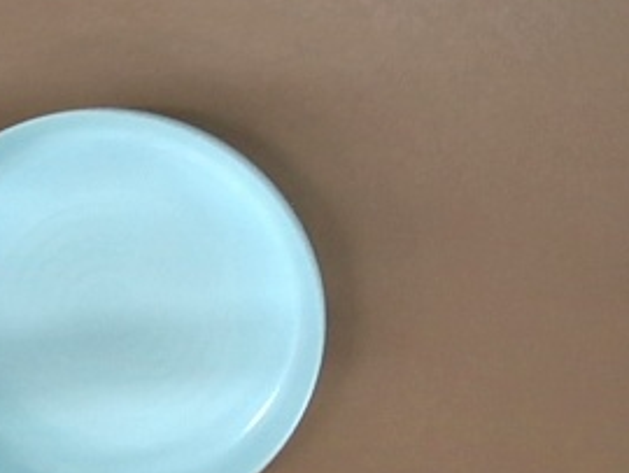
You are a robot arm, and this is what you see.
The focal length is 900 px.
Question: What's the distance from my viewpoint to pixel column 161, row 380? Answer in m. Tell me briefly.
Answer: Seen from the camera, pixel column 161, row 380 lies at a depth of 0.39 meters.

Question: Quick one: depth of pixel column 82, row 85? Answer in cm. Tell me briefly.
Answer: Pixel column 82, row 85 sits 37 centimeters from the camera.

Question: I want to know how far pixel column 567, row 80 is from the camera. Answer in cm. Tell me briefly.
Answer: The camera is separated from pixel column 567, row 80 by 38 centimeters.

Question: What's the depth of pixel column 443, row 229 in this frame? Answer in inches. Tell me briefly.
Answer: From the lens, pixel column 443, row 229 is about 15 inches away.

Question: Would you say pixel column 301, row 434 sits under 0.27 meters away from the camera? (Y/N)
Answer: N

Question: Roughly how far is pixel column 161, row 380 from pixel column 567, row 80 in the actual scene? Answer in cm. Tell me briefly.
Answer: Measured point to point, pixel column 161, row 380 and pixel column 567, row 80 are 21 centimeters apart.

